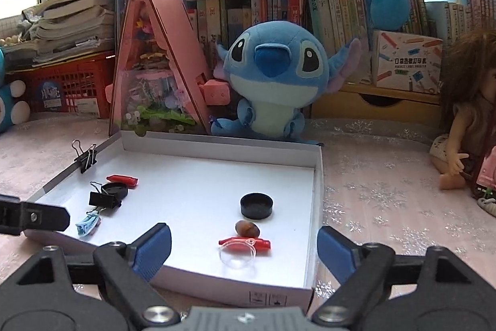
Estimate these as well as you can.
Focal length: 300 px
### Would light from a torch held at the black round cap @ (256, 206) have to travel right or left across the picture to reach the black binder clip @ (87, 157)?
left

### If the photo were flipped upside down, which of the black round cap @ (256, 206) or the doll @ (485, 55) would end up nearer the top edge?
the black round cap

### Scanning the image like a line of English text, which would you come to first, the doll @ (485, 55) or the black round cap @ (256, 206)?
the black round cap

### Suppose wrapping paper unrolled sideways across the frame reached the black binder clip @ (87, 157) first and the doll @ (485, 55) second. Which edge, left or right, did it start at?
left

### After mirroring the image top-to-bottom, which would appear higher, the doll @ (485, 55) or the black binder clip @ (87, 157)?
the black binder clip

